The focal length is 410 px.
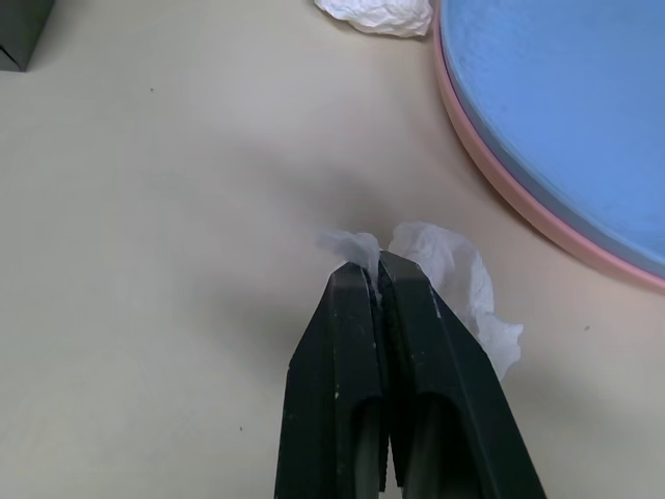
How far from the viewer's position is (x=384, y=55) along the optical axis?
18.1 centimetres

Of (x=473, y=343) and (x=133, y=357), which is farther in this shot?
(x=133, y=357)

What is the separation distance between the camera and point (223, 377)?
123mm

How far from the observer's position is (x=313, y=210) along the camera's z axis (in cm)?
14.9

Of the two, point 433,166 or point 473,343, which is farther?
point 433,166

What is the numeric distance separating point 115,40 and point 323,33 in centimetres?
8.8

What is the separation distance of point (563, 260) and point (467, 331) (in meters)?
0.102

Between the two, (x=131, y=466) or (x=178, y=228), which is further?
(x=178, y=228)

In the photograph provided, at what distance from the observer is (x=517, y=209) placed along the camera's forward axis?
0.144 m

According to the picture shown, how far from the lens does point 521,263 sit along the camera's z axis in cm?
14.6

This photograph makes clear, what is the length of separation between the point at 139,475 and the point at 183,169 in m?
0.099

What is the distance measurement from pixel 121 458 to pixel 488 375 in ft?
0.343

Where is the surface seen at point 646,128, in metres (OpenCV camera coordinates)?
(0.125, -0.047, 0.162)

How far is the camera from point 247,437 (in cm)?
11.8

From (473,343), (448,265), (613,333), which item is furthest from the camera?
(613,333)

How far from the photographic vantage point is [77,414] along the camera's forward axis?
0.116 m

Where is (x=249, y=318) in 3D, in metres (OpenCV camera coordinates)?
(-0.025, 0.023, 0.131)

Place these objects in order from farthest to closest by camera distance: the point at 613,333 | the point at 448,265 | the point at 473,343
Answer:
the point at 613,333
the point at 448,265
the point at 473,343

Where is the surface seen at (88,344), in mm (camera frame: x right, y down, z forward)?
(-73, 29, 124)

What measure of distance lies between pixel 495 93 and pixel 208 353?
140 millimetres

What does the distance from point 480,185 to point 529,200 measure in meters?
0.028

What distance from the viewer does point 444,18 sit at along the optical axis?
0.152 meters

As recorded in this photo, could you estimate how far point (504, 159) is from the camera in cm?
13.2
